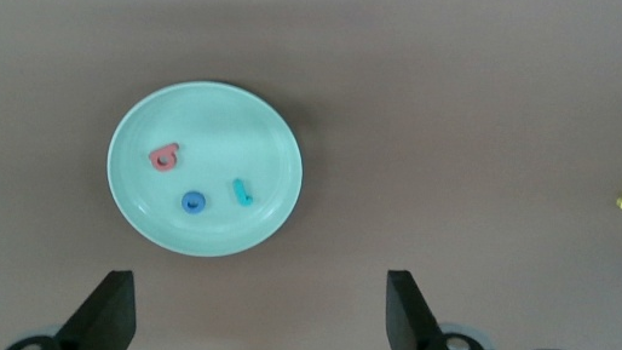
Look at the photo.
Estimate the camera's range to the green plate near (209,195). Use centimetres. Format: JSON
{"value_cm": 51.4}
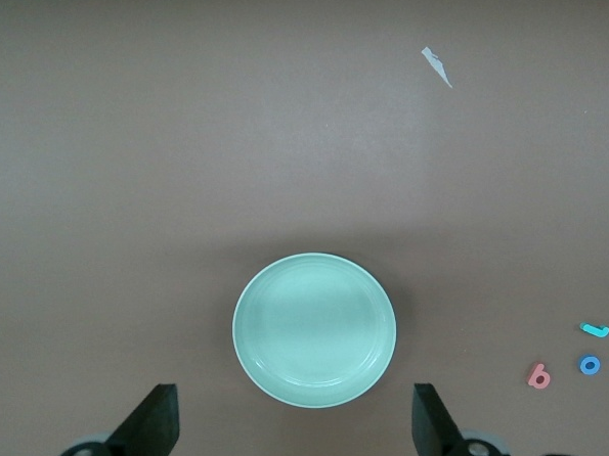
Estimate the camera's range to the green plate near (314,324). Use centimetres. Format: JSON
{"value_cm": 49.9}
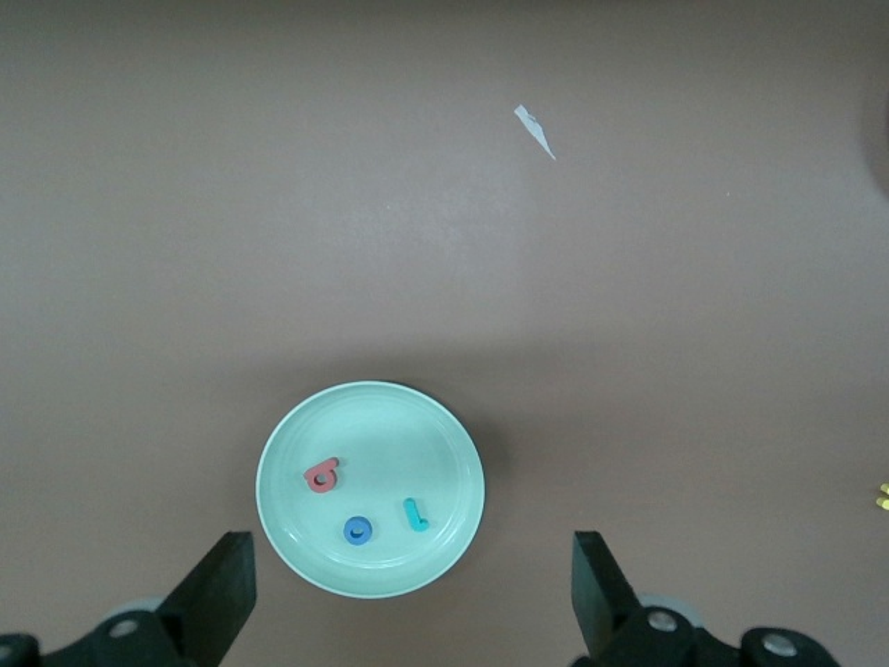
Estimate the camera's range to the green plate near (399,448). Use centimetres. Format: JSON
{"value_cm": 48.6}
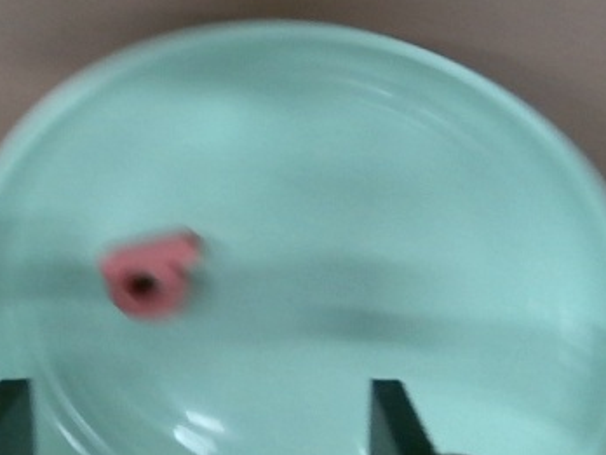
Estimate the camera's range to the green plate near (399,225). Use centimetres. Format: JSON
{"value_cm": 19.9}
